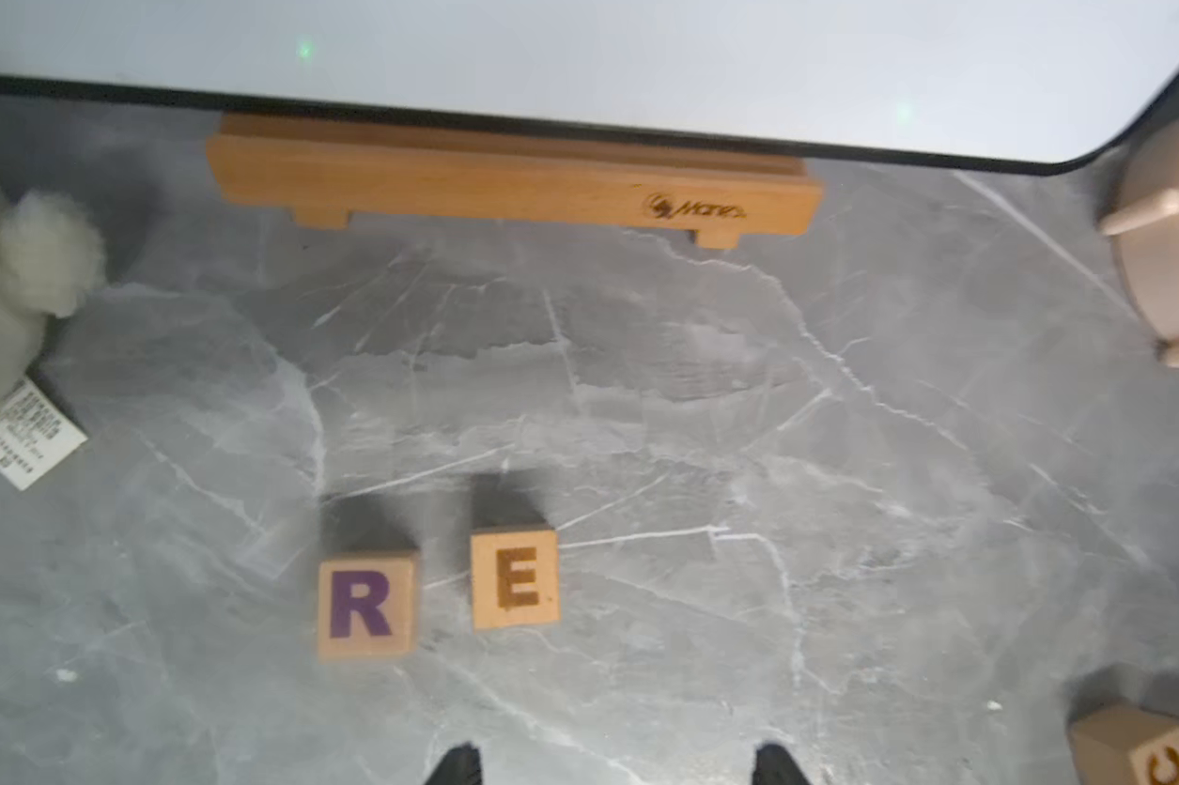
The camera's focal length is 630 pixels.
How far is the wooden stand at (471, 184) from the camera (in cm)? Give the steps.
Actual span: about 18.9 cm
Endpoints: (211, 165), (813, 211)
Span in pixels = sqrt((813 - 211)^2 + (211 - 165)^2) = 604 px
Depth = focal length * actual span / span in pixels = 630 * 18.9 / 604 = 19.7 cm
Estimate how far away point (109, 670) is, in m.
0.211
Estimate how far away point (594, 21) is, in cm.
18.2
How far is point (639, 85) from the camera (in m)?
0.200
